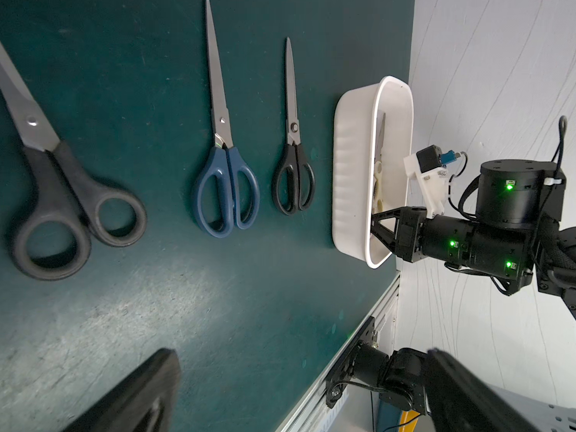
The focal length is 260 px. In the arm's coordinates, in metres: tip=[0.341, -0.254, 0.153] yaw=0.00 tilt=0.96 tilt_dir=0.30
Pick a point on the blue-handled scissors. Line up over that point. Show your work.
Blue-handled scissors: pixel (225, 164)
Going straight down, the gripper lands at: (134, 269)
Error right in the image: about 0.071 m
Error up in the image: about 0.064 m
Image right, in the arm's axes = (cos(yaw), sin(yaw)) = (cos(0.00), sin(0.00)) = (1.000, 0.000)
Image up, in the arm's axes = (-sin(yaw), cos(yaw)) = (0.000, 1.000)
Move = error right * image right + error up * image up = 0.071 * (1.000, 0.000) + 0.064 * (0.000, 1.000) = (0.071, 0.064) m
Goal = tip + move = (0.341, -0.254) + (0.071, 0.064) = (0.412, -0.190) m
Distance to move = sqrt(0.071^2 + 0.064^2) = 0.096 m
Already lined up (within 0.02 m)? 0.096 >= 0.02, so no
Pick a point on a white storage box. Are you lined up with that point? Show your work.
White storage box: pixel (348, 204)
Going straight down, the gripper lands at: (134, 269)
Error right in the image: about 0.254 m
Error up in the image: about 0.009 m
Image right, in the arm's axes = (cos(yaw), sin(yaw)) = (cos(0.00), sin(0.00)) = (1.000, 0.000)
Image up, in the arm's axes = (-sin(yaw), cos(yaw)) = (0.000, 1.000)
Move = error right * image right + error up * image up = 0.254 * (1.000, 0.000) + 0.009 * (0.000, 1.000) = (0.254, 0.009) m
Goal = tip + move = (0.341, -0.254) + (0.254, 0.009) = (0.595, -0.245) m
Distance to move = sqrt(0.254^2 + 0.009^2) = 0.254 m
Lined up (within 0.02 m)? 0.254 >= 0.02, so no
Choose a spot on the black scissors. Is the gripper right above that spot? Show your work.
Black scissors: pixel (294, 166)
Going straight down, the gripper lands at: (134, 269)
Error right in the image: about 0.163 m
Error up in the image: about 0.060 m
Image right, in the arm's axes = (cos(yaw), sin(yaw)) = (cos(0.00), sin(0.00)) = (1.000, 0.000)
Image up, in the arm's axes = (-sin(yaw), cos(yaw)) = (0.000, 1.000)
Move = error right * image right + error up * image up = 0.163 * (1.000, 0.000) + 0.060 * (0.000, 1.000) = (0.163, 0.060) m
Goal = tip + move = (0.341, -0.254) + (0.163, 0.060) = (0.504, -0.194) m
Distance to move = sqrt(0.163^2 + 0.060^2) = 0.174 m
Lined up (within 0.02 m)? 0.174 >= 0.02, so no
